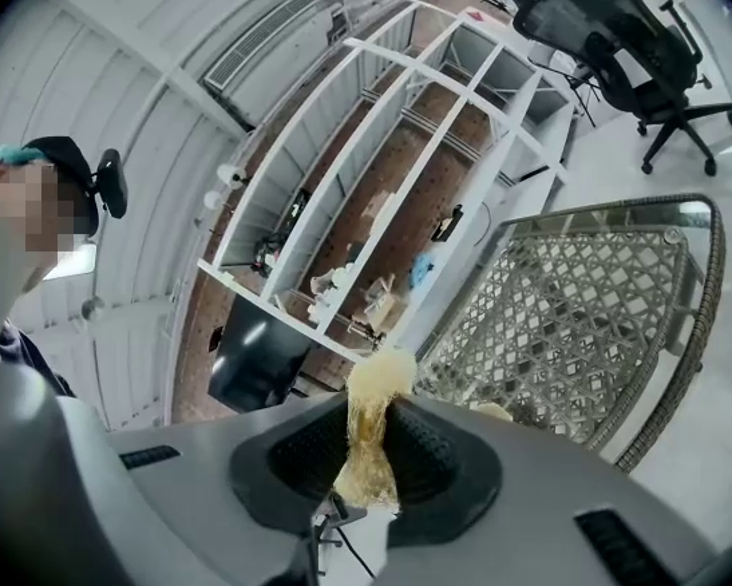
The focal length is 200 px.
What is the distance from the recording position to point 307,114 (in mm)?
1008

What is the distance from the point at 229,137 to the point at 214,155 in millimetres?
236

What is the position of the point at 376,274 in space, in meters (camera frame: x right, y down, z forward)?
(0.091, -0.154, 1.716)

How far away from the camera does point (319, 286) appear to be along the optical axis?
1318mm

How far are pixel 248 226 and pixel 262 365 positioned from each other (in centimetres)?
102.0

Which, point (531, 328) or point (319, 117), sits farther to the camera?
point (319, 117)

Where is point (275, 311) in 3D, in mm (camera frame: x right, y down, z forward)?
(-546, 109, 1157)

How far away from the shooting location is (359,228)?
5.463 feet

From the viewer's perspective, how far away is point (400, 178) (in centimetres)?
158.8

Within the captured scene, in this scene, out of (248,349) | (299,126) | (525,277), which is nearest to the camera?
(525,277)

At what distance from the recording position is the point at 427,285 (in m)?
1.110

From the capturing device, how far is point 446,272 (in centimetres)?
166.2

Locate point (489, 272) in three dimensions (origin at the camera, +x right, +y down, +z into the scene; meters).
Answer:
(0.361, -0.060, 0.538)

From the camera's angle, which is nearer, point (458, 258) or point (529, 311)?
point (529, 311)

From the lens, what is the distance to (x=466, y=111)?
143.8 centimetres

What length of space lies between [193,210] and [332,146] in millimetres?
1515

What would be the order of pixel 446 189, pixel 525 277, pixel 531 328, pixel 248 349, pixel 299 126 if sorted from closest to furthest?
pixel 531 328, pixel 525 277, pixel 299 126, pixel 248 349, pixel 446 189

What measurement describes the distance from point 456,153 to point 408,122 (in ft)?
1.718

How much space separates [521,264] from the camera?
42.3 centimetres

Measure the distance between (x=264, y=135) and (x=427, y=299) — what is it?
2.144 meters

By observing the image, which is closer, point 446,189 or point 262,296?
point 262,296

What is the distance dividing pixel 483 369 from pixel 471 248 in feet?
4.972

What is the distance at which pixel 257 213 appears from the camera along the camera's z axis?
4.135 ft
